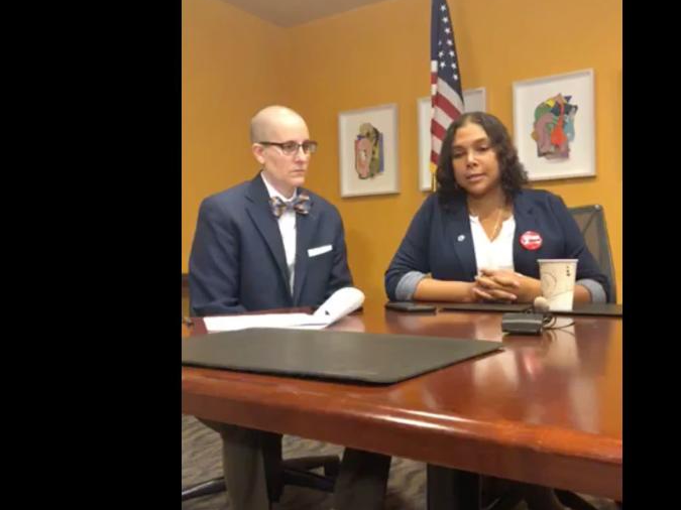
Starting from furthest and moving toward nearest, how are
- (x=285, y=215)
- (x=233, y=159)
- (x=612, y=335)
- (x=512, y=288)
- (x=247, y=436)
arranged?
(x=233, y=159), (x=285, y=215), (x=512, y=288), (x=247, y=436), (x=612, y=335)

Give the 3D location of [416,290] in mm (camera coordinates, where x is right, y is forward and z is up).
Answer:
(216, 1712, -102)

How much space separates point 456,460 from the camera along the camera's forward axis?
0.47m

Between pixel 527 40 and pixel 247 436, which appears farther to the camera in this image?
pixel 527 40

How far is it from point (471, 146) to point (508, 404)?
149 cm

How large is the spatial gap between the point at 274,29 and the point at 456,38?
1288 mm

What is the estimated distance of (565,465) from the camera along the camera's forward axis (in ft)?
1.36

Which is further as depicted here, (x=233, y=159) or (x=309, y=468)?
(x=233, y=159)

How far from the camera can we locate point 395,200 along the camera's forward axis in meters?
3.75

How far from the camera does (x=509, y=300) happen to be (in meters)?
1.47

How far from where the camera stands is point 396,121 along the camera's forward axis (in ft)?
12.1

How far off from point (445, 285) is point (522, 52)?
213 centimetres

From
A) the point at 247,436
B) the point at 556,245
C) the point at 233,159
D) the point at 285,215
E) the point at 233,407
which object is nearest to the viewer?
the point at 233,407

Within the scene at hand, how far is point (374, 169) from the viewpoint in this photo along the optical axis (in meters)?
3.80

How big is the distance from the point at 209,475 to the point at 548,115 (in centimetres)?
238

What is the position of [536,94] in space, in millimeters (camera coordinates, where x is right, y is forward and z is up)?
(1062, 3169, 877)

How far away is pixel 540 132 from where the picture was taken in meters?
3.17

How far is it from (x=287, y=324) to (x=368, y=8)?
3.13 meters

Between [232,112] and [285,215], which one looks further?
[232,112]

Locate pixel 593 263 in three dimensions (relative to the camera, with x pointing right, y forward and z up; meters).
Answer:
(0.76, 1.74, -0.03)

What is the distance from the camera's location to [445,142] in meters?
2.02

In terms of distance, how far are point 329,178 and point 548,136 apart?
1.50 m

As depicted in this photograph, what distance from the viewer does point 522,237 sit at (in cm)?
182
